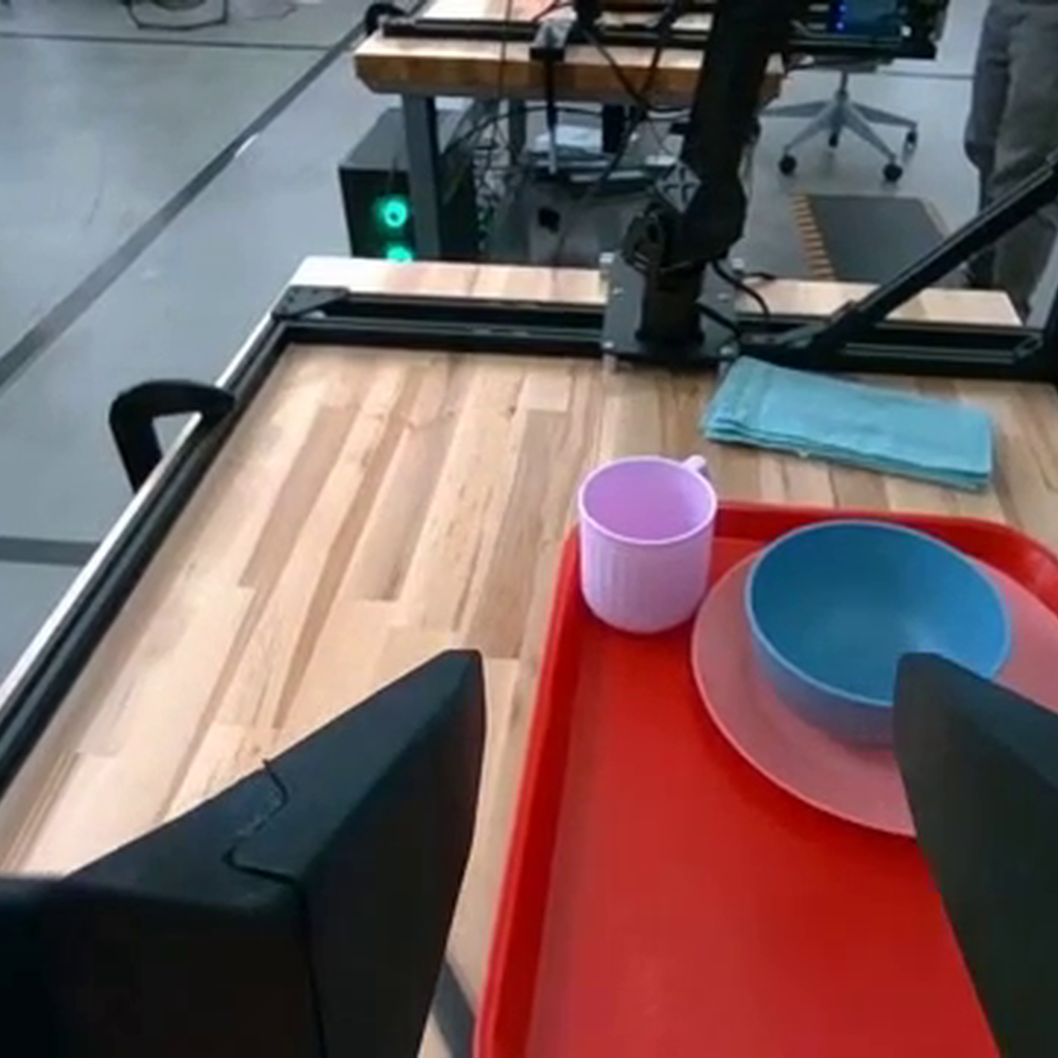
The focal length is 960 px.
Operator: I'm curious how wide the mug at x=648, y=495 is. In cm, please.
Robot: 8.2 centimetres
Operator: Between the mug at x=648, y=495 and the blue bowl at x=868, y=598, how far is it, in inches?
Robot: 6.4 inches
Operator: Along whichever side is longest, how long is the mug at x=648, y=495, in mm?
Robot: 117 millimetres
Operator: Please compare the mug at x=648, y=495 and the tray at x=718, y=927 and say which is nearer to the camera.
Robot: the tray
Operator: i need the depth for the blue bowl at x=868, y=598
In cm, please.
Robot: 63.4 centimetres
